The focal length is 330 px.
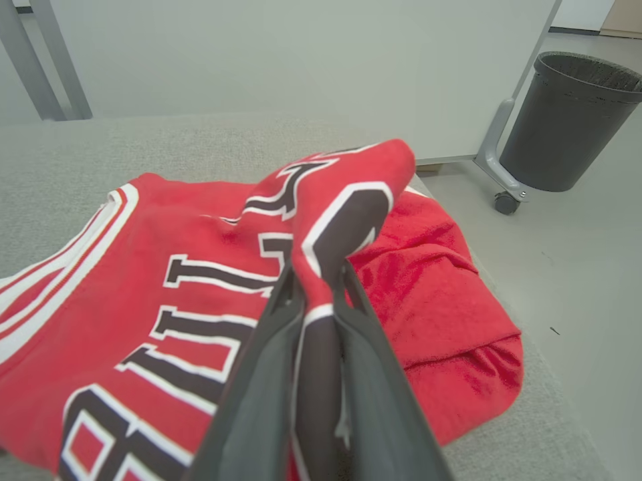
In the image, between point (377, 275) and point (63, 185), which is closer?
point (377, 275)

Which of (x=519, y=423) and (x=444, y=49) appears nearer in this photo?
(x=519, y=423)

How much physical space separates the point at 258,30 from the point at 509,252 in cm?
78.0

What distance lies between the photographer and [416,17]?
2.078 feet

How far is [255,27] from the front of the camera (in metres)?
0.562

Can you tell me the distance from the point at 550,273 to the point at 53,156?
0.992 m

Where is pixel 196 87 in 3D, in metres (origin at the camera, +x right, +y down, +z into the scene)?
(-0.232, -0.287, 0.603)

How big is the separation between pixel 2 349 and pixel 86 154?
205mm

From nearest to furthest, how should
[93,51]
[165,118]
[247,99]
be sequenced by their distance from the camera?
[165,118] < [93,51] < [247,99]

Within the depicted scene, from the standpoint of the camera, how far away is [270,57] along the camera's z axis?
1.979 feet

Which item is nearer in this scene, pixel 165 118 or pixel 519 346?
pixel 519 346

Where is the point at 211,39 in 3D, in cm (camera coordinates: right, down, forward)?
(-18.9, -34.9, 55.5)

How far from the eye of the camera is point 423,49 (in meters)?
0.685

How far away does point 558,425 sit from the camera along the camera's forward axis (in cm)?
17.1

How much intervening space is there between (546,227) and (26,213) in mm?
1112

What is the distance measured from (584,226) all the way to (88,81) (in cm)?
126.0

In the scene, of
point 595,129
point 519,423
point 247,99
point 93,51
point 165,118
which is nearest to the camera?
point 519,423

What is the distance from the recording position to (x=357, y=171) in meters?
0.106

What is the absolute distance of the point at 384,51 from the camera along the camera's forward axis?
66.2cm

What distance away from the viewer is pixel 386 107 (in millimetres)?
757

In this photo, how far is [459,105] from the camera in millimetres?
818

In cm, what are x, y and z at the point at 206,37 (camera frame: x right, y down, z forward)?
(-19.5, -35.0, 54.9)

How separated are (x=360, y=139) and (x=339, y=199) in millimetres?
294
